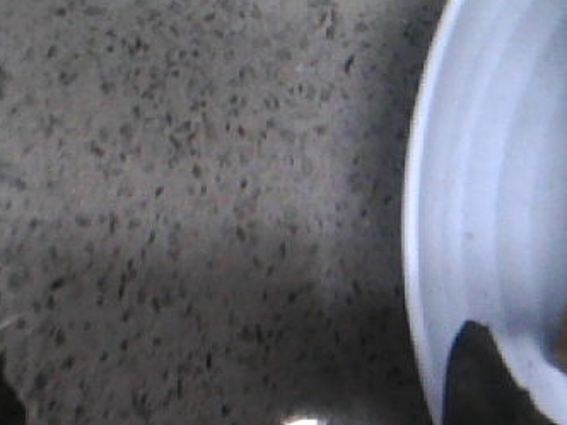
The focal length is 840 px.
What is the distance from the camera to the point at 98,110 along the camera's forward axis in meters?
0.18

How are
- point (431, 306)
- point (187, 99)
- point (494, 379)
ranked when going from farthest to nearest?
point (187, 99), point (431, 306), point (494, 379)

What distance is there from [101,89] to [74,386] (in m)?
0.07

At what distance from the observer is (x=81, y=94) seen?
7.16 inches

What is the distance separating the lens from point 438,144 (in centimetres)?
17.0

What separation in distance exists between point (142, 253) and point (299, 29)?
62 millimetres

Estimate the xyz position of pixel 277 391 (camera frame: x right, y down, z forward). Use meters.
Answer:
(-0.001, 0.040, 0.186)

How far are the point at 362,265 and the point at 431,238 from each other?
0.03 metres

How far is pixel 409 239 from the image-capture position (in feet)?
0.53

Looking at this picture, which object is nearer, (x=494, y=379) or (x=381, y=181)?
(x=494, y=379)

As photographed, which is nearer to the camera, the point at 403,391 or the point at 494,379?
the point at 494,379

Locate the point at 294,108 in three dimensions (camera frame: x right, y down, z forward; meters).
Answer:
(0.002, -0.024, 0.191)

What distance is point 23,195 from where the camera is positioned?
7.02 inches

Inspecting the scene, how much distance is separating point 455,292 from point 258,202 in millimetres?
47

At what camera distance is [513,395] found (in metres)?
0.10

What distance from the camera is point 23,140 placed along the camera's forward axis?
179mm

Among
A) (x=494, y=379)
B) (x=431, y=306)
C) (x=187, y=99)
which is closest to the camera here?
(x=494, y=379)

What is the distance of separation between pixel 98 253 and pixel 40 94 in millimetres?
36

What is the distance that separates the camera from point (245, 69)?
0.19 metres

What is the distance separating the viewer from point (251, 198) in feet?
0.62

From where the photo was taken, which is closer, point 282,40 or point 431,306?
point 431,306

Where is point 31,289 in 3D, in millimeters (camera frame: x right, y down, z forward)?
(-54, 16, 177)

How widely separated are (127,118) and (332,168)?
4.7 cm
